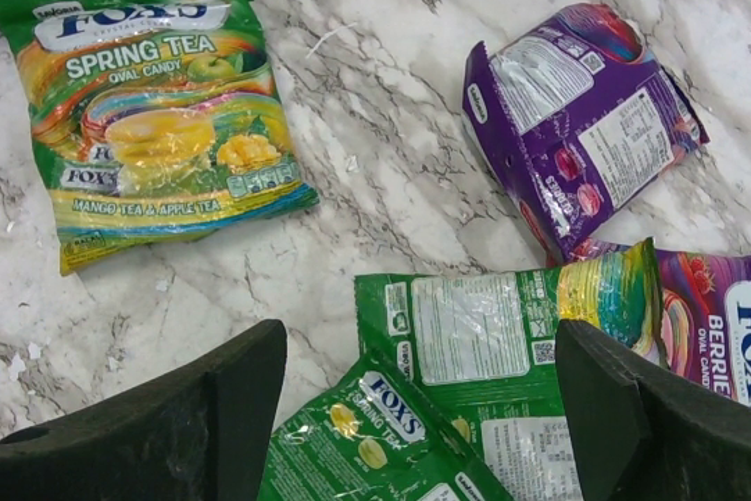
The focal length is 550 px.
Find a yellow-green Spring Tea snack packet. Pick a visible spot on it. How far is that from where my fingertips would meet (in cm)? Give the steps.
Where the fingertips would meet: pixel (420, 329), depth ≈ 14.9 cm
Yellow-green Spring Tea snack packet: pixel (163, 142), depth ≈ 27.6 cm
Forward = object depth - fingertip depth = 27.6 - 14.9 = 12.7 cm
Right of the fingertips ≈ -13.7 cm
Down from the fingertips ≈ -7.9 cm
Distance = √(forward² + right² + down²) = √(12.7² + (-13.7)² + (-7.9)²) = 20.3 cm
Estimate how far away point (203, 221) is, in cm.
27.5
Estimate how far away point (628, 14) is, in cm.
37.5
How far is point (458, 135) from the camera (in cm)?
33.6
